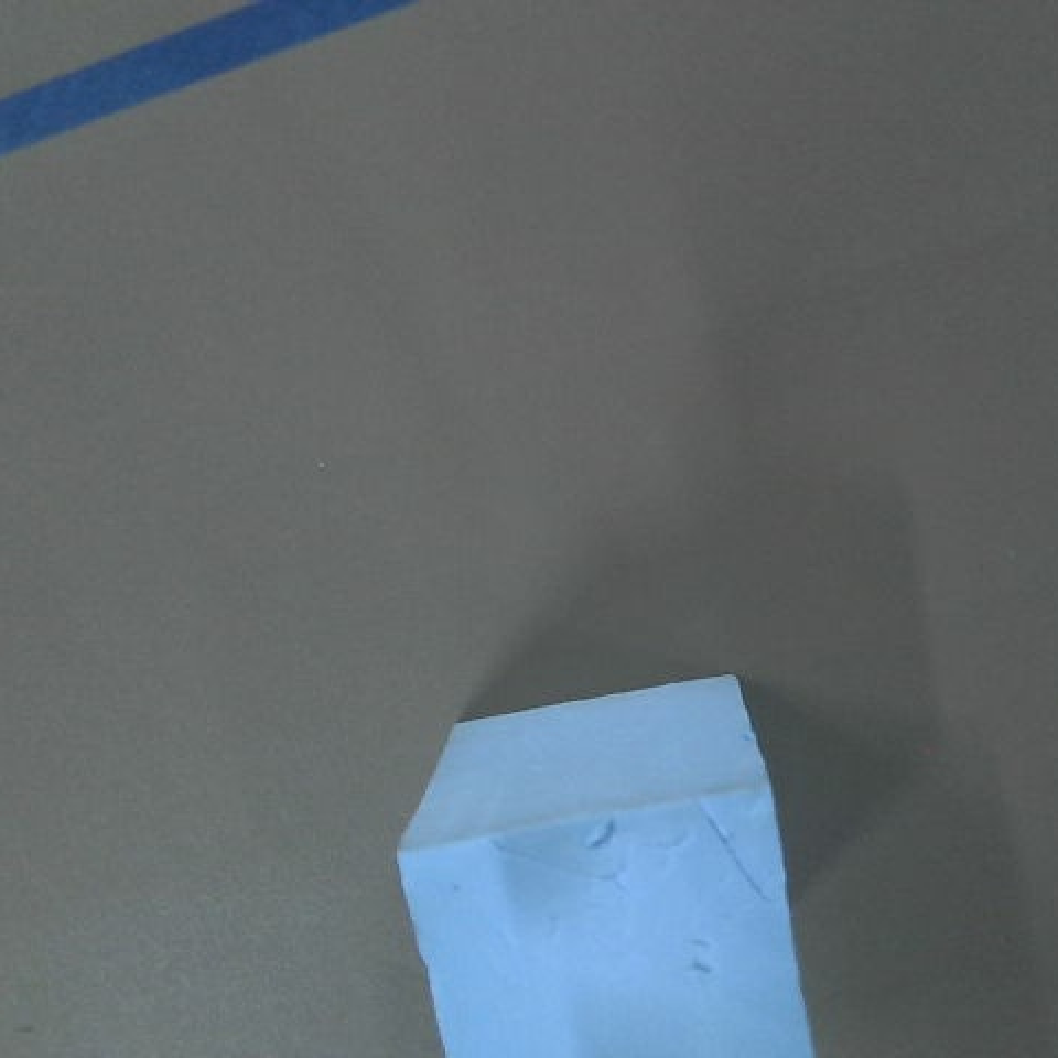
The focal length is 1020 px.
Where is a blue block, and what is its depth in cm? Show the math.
Position in the image: (594, 876)
Edges: (416, 921), (782, 864)
Span in the image = sqrt((782 - 416)^2 + (921 - 864)^2) = 370 px
Real span ≈ 5.9 cm
Depth = focal length * real span / span in the image = 1020 * 5.9 / 370 = 16.3 cm
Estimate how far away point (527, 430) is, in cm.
21.4
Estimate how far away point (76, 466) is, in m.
0.216
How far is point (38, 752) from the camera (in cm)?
22.7
